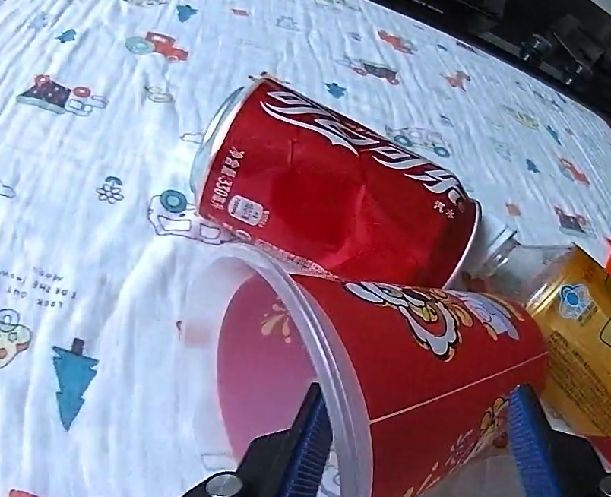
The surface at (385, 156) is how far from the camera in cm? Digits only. 17.6
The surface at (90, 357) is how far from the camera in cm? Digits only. 15.6
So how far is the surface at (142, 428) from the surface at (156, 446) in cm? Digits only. 0.8
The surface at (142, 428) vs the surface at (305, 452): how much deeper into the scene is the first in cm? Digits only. 6.1
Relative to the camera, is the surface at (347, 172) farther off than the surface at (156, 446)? yes
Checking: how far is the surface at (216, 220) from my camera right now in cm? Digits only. 19.0
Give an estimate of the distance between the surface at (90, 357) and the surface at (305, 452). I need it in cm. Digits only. 10.5
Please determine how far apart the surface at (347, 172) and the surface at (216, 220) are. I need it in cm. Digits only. 5.7
